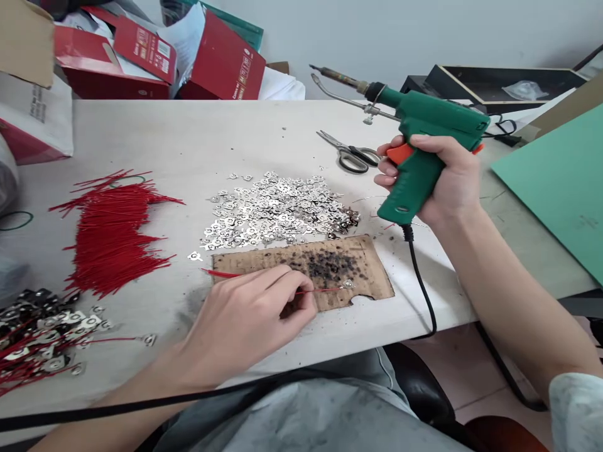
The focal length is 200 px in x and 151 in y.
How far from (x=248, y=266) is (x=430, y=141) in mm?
255

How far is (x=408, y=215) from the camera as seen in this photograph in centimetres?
21.5

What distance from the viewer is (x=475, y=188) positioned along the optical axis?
0.178 m

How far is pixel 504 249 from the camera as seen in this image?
0.190 metres

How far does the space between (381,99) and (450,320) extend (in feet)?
1.118

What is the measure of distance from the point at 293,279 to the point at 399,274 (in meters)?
0.154

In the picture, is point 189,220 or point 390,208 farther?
point 189,220

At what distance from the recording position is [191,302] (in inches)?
9.00

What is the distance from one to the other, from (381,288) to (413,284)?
49 millimetres

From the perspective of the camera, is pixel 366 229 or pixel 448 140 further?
pixel 366 229

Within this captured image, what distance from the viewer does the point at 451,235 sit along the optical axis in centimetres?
21.1

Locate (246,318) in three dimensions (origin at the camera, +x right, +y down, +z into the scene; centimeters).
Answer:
(-4.2, 9.5, 15.8)

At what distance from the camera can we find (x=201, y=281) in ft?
0.793

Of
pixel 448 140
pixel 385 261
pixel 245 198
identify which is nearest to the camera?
pixel 448 140

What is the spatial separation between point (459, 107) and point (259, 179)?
0.259 m

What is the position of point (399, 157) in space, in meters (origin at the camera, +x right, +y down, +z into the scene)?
(0.104, -0.096, 0.204)

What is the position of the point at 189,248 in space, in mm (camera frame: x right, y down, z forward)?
(-138, 38, 262)

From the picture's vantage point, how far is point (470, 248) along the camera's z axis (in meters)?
0.201

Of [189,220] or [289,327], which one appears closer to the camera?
[289,327]

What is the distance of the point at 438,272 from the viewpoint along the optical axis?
0.864ft

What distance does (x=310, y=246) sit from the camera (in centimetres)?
26.4

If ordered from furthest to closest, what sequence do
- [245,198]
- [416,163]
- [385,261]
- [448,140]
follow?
1. [245,198]
2. [385,261]
3. [416,163]
4. [448,140]

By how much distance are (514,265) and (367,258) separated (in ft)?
0.482
